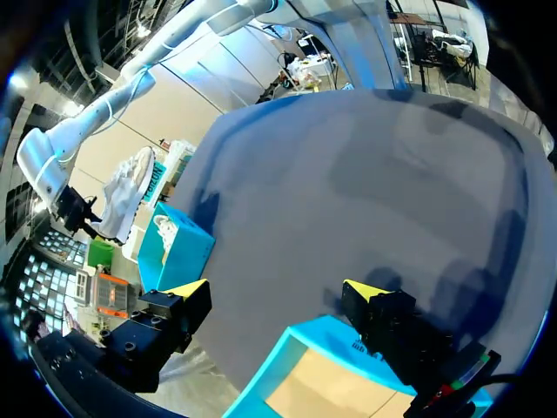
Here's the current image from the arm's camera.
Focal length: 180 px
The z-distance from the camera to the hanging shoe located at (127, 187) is 0.357 m.
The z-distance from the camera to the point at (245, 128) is 0.761 m.
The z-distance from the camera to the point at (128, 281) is 2.782 m.
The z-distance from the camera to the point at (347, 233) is 0.345 m.
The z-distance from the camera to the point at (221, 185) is 0.681 m.
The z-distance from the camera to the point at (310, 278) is 0.355 m.
